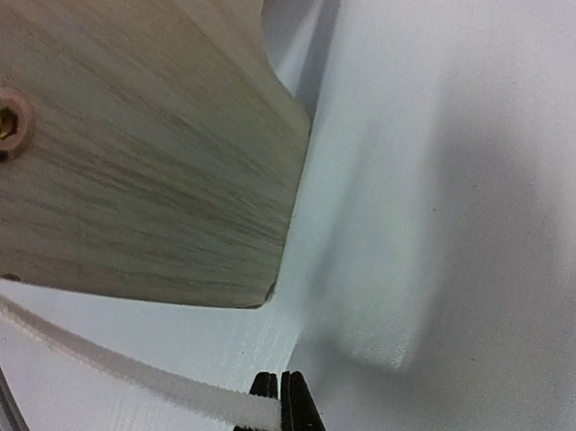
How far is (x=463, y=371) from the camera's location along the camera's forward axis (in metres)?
0.084

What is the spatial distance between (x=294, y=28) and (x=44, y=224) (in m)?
0.150

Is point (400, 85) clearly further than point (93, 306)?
No

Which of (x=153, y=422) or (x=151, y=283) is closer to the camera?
(x=151, y=283)

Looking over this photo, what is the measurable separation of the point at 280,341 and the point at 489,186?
3.51 inches

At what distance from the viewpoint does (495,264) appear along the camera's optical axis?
0.290 feet

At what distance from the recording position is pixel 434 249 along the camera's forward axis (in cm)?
9.9

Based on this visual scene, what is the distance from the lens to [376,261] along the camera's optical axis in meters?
0.106

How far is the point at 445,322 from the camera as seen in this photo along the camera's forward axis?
0.091m

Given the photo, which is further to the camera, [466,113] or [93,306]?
[93,306]

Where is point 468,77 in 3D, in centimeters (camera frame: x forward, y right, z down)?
(10.6, 6.8, -5.2)

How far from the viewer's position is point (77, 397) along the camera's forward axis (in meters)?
0.159

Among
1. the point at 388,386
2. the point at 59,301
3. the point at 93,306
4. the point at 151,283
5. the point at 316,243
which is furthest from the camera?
the point at 59,301

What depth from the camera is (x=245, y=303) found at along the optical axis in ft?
0.360

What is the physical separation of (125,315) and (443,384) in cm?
14.7

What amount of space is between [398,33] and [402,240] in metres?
0.090

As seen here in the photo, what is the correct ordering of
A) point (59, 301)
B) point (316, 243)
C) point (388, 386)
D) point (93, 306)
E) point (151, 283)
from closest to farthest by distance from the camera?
point (151, 283) < point (388, 386) < point (316, 243) < point (93, 306) < point (59, 301)

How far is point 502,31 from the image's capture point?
10.3cm

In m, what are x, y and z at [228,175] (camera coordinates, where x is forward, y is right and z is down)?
(0.085, -0.015, -0.010)

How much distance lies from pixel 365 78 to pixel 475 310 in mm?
96

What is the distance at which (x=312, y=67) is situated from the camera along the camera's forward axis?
14.0cm

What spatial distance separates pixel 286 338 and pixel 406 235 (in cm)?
5.5

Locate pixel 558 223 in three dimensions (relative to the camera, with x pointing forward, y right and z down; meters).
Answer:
(0.081, 0.085, 0.002)
